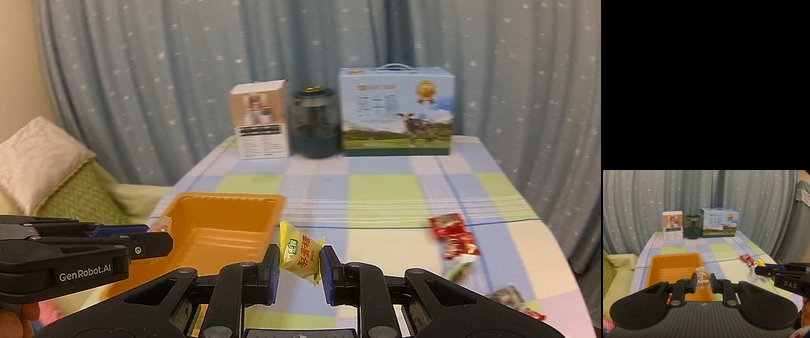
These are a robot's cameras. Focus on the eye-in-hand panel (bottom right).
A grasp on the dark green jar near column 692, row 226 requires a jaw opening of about 9.9 cm.
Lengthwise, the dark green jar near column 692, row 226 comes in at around 17.4 cm.
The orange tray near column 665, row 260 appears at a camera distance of 40.2 cm.
